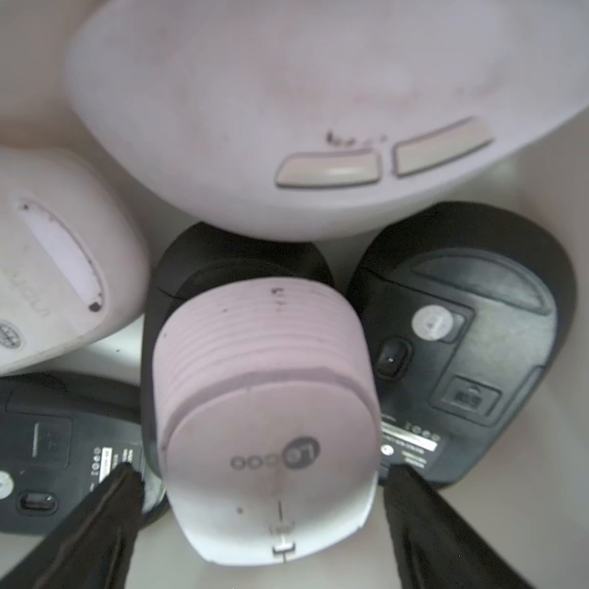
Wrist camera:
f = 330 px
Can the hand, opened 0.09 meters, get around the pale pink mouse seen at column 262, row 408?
yes
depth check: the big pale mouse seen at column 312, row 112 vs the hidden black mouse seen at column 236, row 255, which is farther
the hidden black mouse
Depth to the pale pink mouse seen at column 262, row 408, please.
Close to 0.073 meters.
